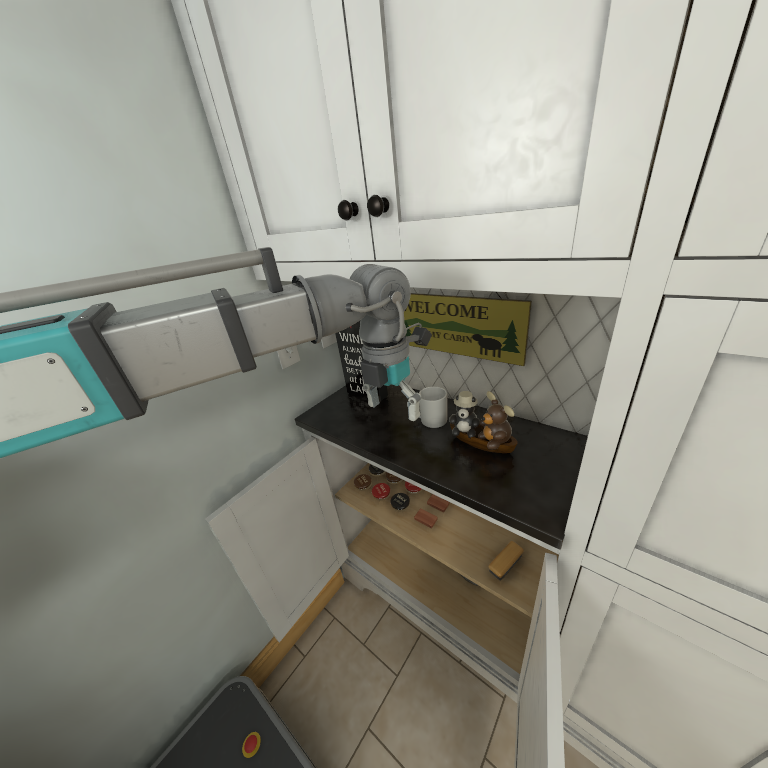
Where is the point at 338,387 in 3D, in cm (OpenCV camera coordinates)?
(-17.0, 1.3, 118.7)

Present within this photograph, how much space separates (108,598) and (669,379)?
3.814ft

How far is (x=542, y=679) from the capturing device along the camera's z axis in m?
0.51

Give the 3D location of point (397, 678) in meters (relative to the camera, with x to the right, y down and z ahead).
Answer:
(0.049, 1.070, 1.157)

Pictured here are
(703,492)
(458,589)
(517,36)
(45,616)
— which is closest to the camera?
(517,36)

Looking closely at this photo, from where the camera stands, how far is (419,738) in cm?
102.1

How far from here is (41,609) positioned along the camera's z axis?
647 millimetres

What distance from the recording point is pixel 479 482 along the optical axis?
725mm

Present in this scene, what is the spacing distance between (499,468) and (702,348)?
1.546 ft

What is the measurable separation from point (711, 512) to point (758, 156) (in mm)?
423

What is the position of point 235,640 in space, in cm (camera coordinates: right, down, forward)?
(-49.7, 85.8, 106.5)

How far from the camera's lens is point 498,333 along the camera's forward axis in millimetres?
823

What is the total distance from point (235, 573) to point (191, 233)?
980 mm

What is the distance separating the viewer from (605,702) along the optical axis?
0.76 metres

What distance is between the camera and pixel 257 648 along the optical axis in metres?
1.15

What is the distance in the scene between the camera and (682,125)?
295 mm

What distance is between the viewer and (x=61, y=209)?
21.64 inches

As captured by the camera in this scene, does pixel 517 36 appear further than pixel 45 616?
No

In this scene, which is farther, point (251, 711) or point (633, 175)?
point (251, 711)

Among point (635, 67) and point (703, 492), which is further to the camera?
point (703, 492)

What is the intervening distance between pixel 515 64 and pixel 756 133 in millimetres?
237

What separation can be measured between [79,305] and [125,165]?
0.912ft

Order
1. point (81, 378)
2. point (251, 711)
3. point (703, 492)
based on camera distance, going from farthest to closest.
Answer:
point (251, 711) > point (703, 492) > point (81, 378)
